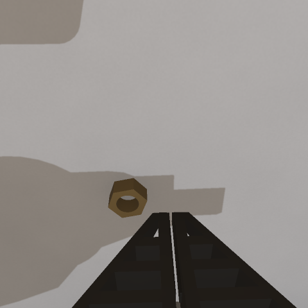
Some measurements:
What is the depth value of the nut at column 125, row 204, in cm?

approx. 11.6 centimetres

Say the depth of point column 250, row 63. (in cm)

approx. 9.0 centimetres

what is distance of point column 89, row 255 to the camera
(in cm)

approx. 13.6 centimetres

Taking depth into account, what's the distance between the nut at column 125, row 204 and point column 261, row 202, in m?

approx. 0.055 metres

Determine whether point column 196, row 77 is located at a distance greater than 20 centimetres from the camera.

no

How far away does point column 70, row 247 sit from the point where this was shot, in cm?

approx. 13.2 centimetres

